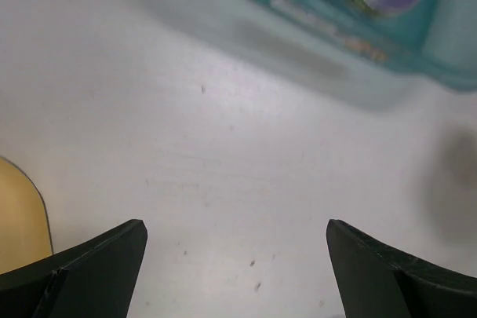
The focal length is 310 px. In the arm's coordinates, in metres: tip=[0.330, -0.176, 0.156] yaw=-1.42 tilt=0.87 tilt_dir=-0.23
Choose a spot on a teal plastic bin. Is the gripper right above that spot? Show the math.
Teal plastic bin: pixel (442, 39)
Where the gripper would land: (177, 197)
Error right in the image ≈ 0.308 m
Error up in the image ≈ 0.173 m
Image right, in the arm's axes = (cos(yaw), sin(yaw)) = (cos(-1.42), sin(-1.42)) = (0.150, -0.989)
Image up, in the arm's axes = (-sin(yaw), cos(yaw)) = (0.989, 0.150)
Move = error right × image right + error up × image up = 0.308 × (0.150, -0.989) + 0.173 × (0.989, 0.150) = (0.217, -0.279) m
New position = tip + move = (0.330, -0.176) + (0.217, -0.279) = (0.547, -0.455) m
Distance to move = √(0.217² + (-0.279)²) = 0.353 m
Lined up (within 0.02 m)? 0.353 ≥ 0.02, so no
